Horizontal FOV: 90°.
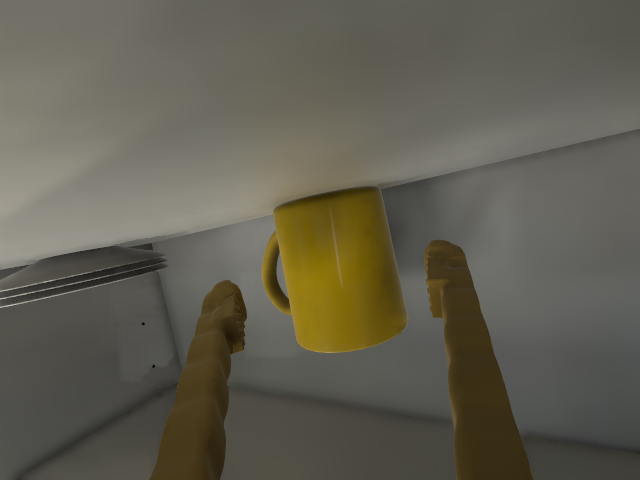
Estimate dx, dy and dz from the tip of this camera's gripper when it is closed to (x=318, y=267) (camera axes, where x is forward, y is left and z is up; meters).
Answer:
(0.017, 0.007, 0.006)

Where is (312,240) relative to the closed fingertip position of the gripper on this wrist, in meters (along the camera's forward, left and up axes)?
(0.016, 0.011, 0.022)

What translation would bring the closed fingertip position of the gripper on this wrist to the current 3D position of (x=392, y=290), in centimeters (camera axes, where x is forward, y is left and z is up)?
(2.7, -3.9, -0.9)

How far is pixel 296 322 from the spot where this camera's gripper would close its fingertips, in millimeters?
54

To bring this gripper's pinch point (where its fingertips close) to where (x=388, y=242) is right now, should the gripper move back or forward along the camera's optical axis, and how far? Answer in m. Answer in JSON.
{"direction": "forward", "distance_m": 0.032}

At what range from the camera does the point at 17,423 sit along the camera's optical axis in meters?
0.338

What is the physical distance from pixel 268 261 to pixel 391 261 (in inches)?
4.03

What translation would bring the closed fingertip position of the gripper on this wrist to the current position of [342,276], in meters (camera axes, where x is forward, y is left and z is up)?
(0.015, -0.007, 0.001)

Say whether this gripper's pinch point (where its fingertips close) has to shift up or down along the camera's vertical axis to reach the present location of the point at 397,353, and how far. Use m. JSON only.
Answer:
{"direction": "down", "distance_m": 0.085}

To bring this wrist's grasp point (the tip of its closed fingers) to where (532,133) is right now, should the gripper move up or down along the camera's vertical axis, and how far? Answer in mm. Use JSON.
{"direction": "up", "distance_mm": 60}

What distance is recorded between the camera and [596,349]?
22.3cm

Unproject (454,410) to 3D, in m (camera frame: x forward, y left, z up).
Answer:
(0.072, -0.030, -0.038)

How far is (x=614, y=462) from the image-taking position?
0.709 feet

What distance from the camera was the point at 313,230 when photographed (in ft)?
0.614

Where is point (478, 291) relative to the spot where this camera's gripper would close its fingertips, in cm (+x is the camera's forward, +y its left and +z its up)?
(8.4, -12.1, -1.9)

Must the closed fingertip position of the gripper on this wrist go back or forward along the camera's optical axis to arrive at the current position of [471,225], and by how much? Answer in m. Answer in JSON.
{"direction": "forward", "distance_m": 0.079}

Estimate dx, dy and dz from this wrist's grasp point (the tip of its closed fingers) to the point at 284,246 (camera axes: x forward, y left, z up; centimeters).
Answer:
(3.2, 2.9, 1.8)

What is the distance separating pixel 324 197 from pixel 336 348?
90mm

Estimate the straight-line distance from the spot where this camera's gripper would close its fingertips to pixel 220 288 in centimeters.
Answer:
5.8

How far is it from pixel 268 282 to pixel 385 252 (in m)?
0.108
